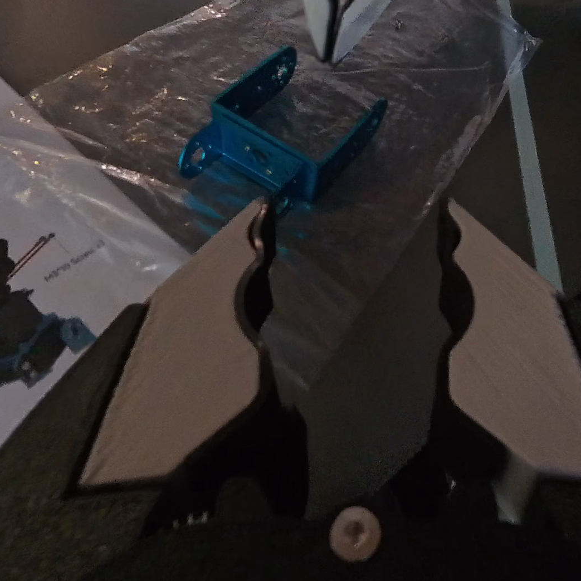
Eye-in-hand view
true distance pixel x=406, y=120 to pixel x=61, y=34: 7.1 in
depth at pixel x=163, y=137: 8.2 in
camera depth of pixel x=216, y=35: 9.6 in
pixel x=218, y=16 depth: 9.9 in
